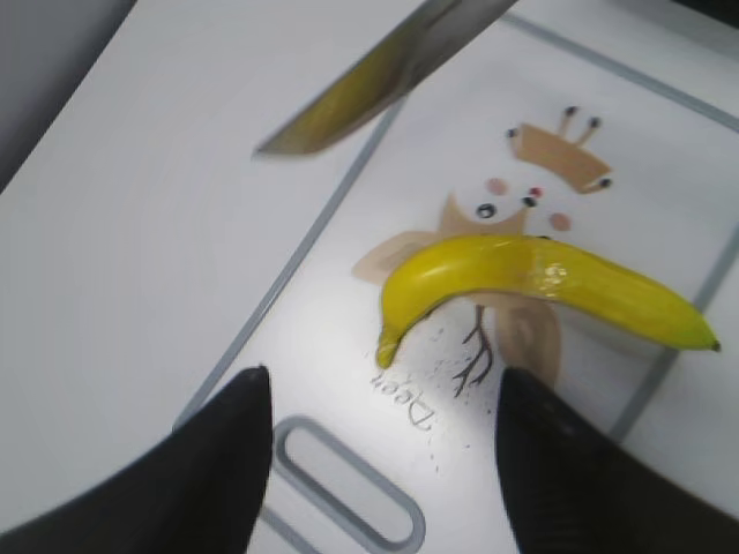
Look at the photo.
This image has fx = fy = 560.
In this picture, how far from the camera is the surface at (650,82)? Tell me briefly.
Somewhere near 34.9 centimetres.

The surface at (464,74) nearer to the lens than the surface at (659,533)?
No

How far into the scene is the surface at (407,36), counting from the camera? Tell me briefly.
Maybe 38.5 centimetres.

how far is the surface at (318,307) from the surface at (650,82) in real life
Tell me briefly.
About 24.9 centimetres.

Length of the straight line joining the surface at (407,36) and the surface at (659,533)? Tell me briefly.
Roughly 37.0 centimetres.

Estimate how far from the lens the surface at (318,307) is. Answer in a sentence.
The camera is 37.0 centimetres from the surface at (318,307).

